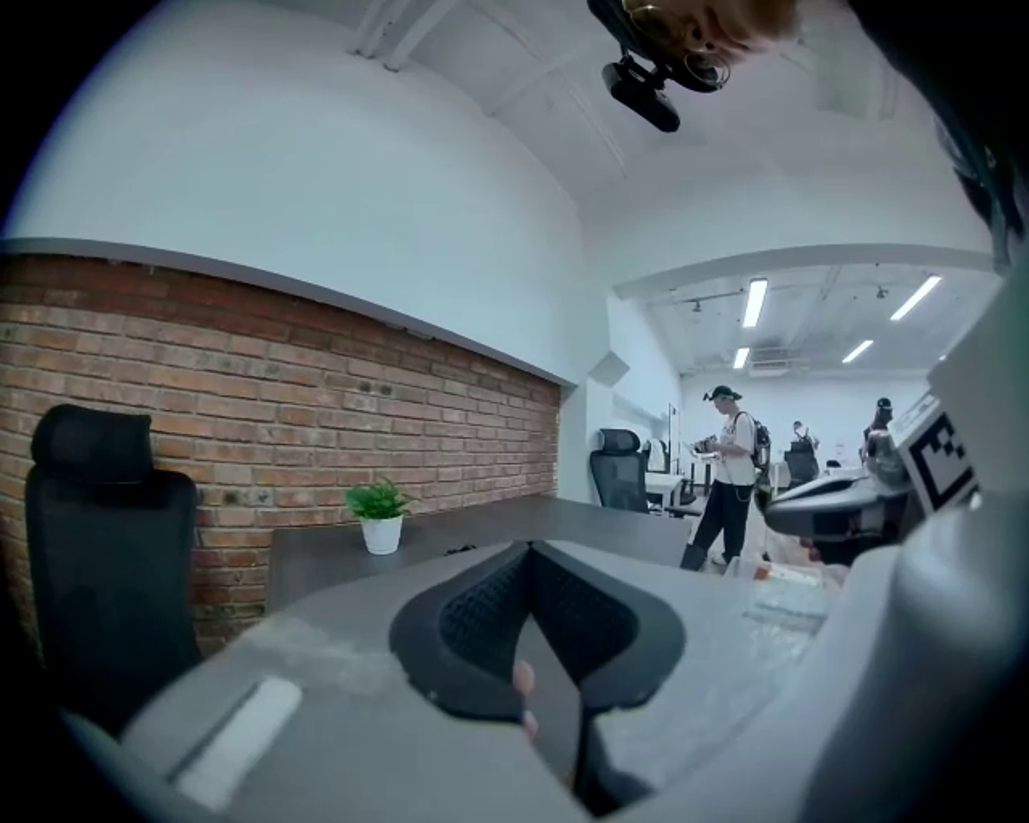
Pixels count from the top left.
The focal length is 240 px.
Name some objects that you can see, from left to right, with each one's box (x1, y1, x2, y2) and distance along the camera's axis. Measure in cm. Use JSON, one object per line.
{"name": "potted green plant", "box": [346, 481, 410, 555], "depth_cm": 49.1}
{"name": "black office chair", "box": [590, 429, 703, 518], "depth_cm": 139.3}
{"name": "black office chair", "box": [669, 479, 696, 514], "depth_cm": 240.1}

